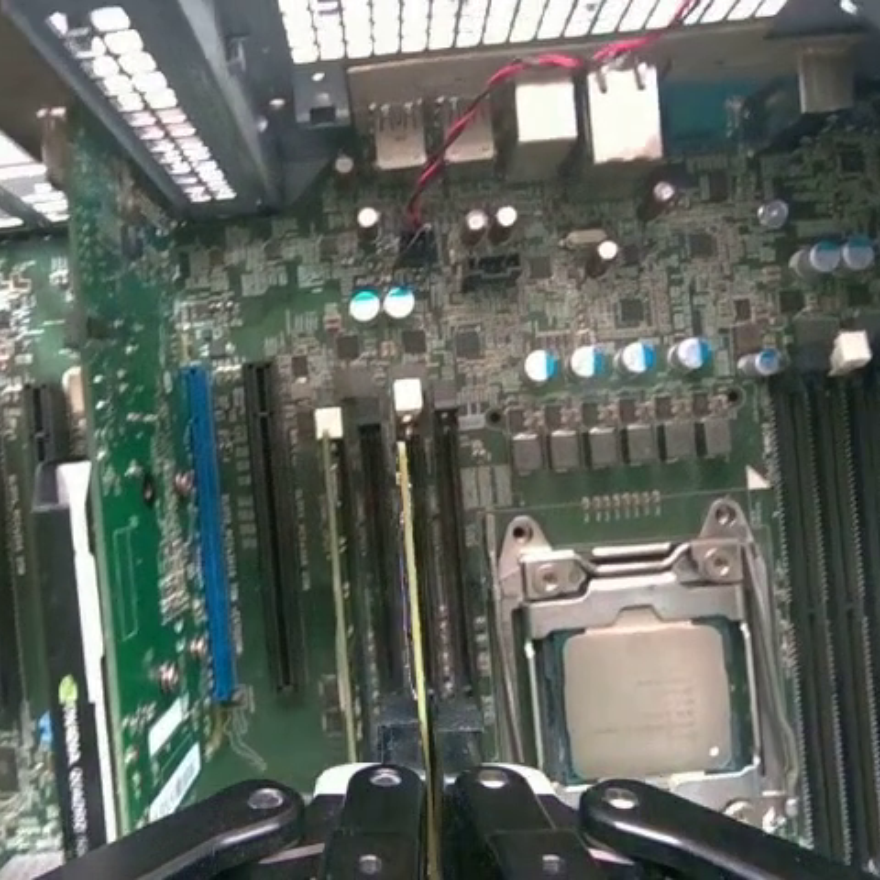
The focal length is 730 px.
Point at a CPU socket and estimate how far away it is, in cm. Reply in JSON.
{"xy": [640, 655], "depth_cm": 19.4}
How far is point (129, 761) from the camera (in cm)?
13.6
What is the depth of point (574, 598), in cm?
19.6
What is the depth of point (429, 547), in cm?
19.6
